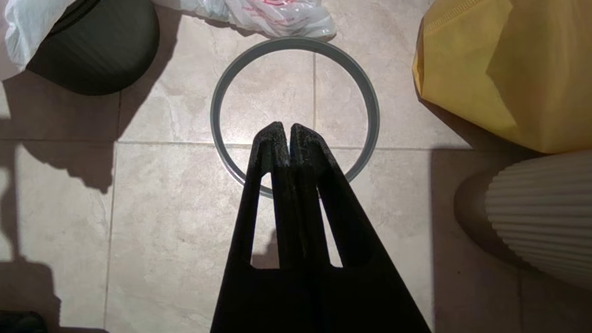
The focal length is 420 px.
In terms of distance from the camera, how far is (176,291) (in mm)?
610

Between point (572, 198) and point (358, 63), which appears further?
point (358, 63)

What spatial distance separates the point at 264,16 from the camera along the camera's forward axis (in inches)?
24.03

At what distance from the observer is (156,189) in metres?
0.622

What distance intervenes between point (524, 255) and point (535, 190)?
0.102m

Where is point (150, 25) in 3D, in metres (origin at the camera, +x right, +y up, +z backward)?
(-0.207, 0.200, -0.569)

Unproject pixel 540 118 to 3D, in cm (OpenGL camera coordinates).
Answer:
(28.2, 5.6, -51.2)

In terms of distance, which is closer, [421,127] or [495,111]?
[495,111]

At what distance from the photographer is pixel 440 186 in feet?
2.156

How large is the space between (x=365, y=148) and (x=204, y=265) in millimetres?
298

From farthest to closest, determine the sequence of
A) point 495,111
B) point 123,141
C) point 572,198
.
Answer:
1. point 123,141
2. point 495,111
3. point 572,198

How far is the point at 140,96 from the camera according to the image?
0.633 metres

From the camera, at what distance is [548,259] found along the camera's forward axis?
0.482 m

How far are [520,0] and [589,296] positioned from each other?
0.461 m

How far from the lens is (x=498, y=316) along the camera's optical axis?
25.70 inches

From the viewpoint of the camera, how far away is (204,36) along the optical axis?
0.648 metres

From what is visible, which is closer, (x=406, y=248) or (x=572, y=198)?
(x=572, y=198)

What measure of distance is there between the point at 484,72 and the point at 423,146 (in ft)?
0.494

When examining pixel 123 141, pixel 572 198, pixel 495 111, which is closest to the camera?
pixel 572 198

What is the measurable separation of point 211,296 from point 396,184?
12.70 inches

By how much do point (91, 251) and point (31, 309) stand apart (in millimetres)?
121

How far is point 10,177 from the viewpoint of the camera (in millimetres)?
603

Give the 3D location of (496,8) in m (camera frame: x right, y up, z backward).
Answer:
(0.232, 0.185, -0.505)
